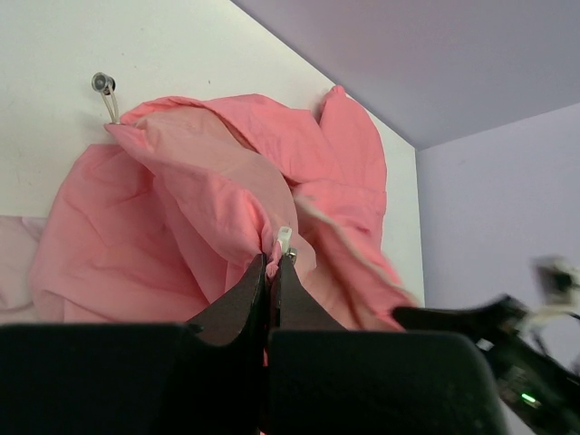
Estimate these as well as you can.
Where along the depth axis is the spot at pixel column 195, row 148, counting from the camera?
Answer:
Depth: 25.4 centimeters.
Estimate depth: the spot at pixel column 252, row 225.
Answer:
The camera is 16.3 centimeters from the spot at pixel column 252, row 225.
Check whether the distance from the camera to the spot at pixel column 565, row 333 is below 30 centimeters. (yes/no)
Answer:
no
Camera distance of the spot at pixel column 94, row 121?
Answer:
About 33.7 centimeters.
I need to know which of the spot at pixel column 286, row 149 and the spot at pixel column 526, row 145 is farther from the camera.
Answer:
Probably the spot at pixel column 526, row 145.
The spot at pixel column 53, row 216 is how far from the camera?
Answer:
It's 27.0 centimeters away.
